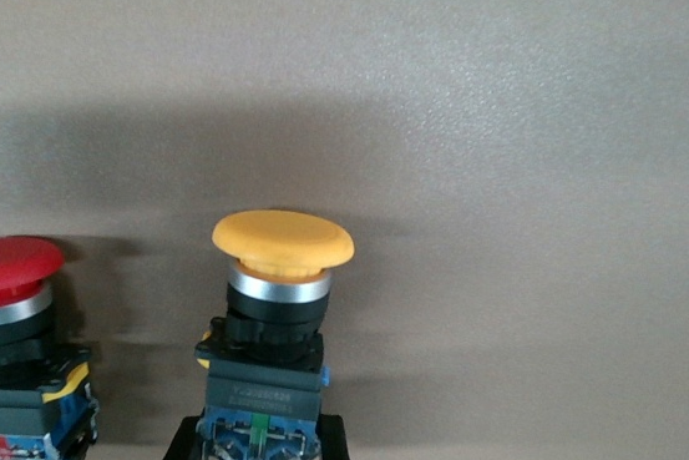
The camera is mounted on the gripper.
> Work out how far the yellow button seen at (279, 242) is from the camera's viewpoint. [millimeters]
Around 132 millimeters.
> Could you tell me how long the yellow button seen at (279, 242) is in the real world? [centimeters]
Around 4 centimeters.
